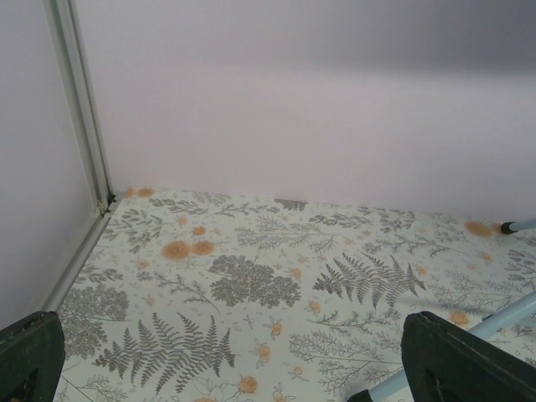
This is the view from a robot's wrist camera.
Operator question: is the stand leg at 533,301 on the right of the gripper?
yep
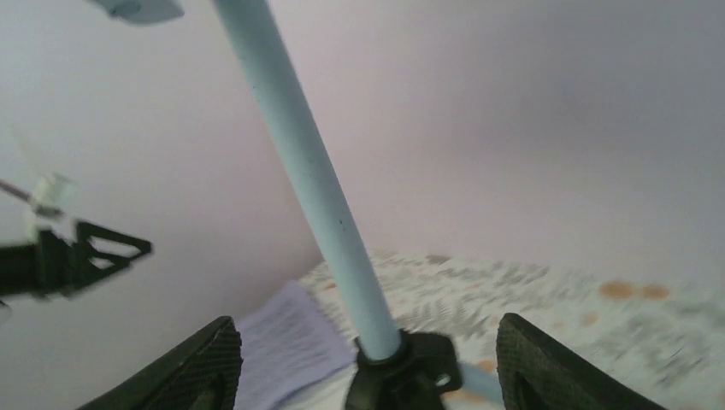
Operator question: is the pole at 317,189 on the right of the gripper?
nope
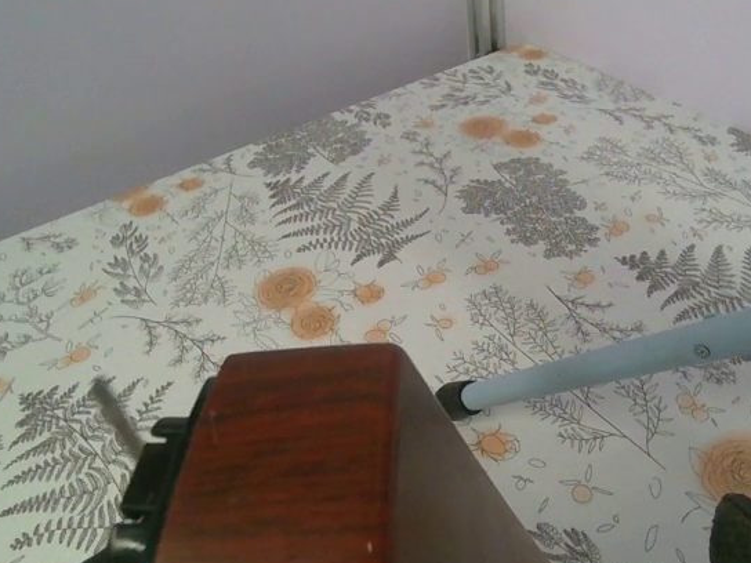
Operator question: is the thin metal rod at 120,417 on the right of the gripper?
nope
